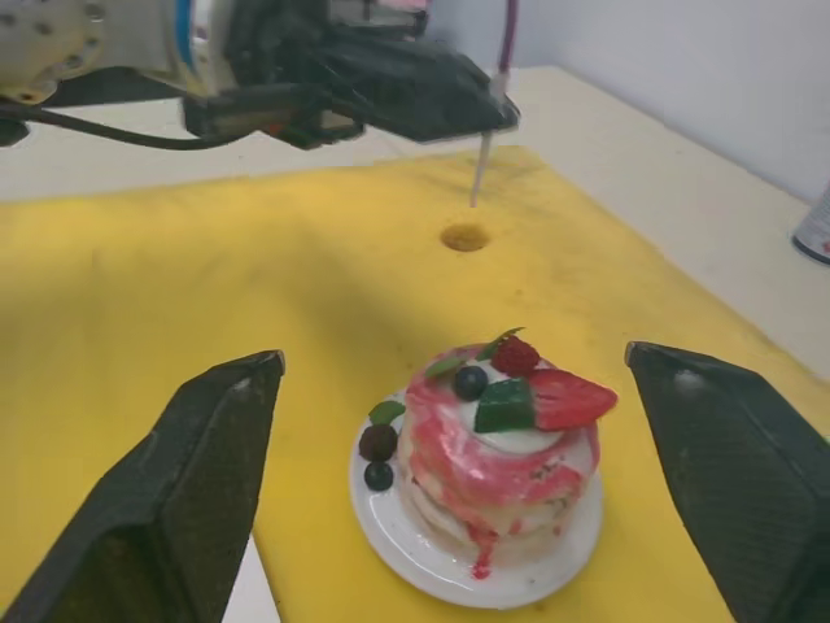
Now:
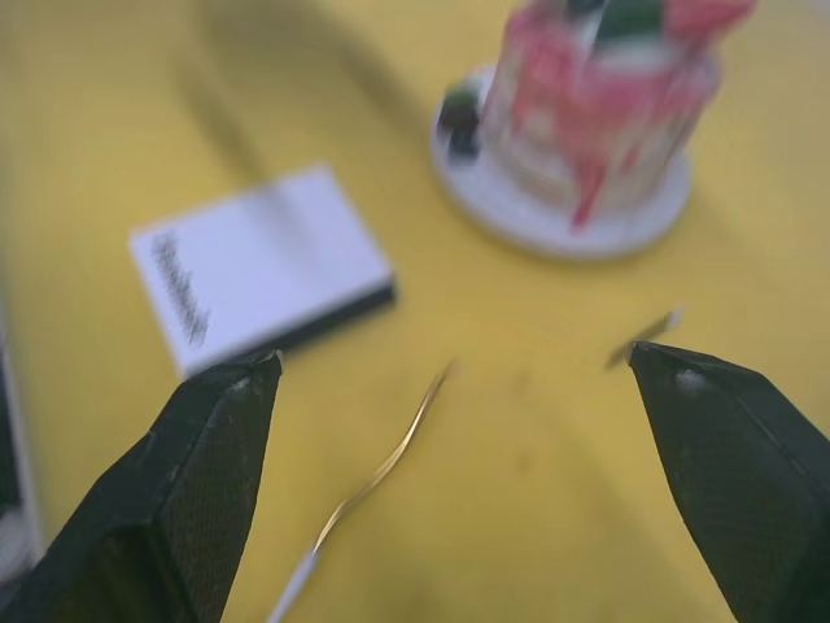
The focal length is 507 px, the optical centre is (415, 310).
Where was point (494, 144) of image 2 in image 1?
[402, 481]
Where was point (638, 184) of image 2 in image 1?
[536, 538]
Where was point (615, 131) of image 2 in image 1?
[499, 503]
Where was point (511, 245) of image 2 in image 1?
[417, 587]
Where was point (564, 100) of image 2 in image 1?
[450, 472]
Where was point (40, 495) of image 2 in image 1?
out of view
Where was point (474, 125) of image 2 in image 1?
[389, 450]
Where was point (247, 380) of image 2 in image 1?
on the gripper
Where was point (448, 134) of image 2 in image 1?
[366, 462]
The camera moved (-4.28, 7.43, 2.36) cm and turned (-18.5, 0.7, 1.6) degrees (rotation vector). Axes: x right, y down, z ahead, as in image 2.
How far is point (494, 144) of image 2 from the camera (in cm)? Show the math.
Match in image 1: (402, 481)
Lens distortion: small
Without the rotation = (402, 481) rotated by (18.5, -0.7, -1.6) degrees = (399, 312)
Disparity in y = 312 - 144 = 168 px
Pixels from centre = 312 - 310 = 2 px
Depth = (focal length · move down - pixels from centre · move ahead) / disparity = (507 · 7.43 - 2 · 2.36) / 168 = (3767.01 - 4.72) / 168 = 3762.29 / 168 = 22.4 cm
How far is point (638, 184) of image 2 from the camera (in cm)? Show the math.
Match in image 1: (536, 538)
Lens distortion: small
Without the rotation = (536, 538) rotated by (18.5, -0.7, -1.6) degrees = (523, 357)
Disparity in y = 357 - 184 = 173 px
Pixels from centre = 357 - 310 = 47 px
Depth = (focal length · move down - pixels from centre · move ahead) / disparity = (507 · 7.43 - 47 · 2.36) / 173 = (3767.01 - 110.92) / 173 = 3656.09 / 173 = 21.1 cm
